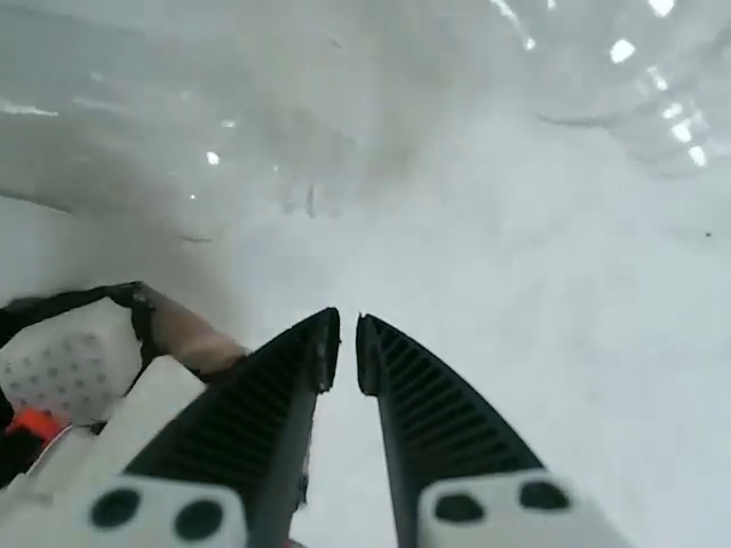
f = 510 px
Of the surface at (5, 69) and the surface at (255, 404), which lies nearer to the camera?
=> the surface at (255, 404)
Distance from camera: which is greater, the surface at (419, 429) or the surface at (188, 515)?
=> the surface at (419, 429)
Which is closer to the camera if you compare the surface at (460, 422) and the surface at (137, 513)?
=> the surface at (137, 513)
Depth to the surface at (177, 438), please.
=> 92 mm
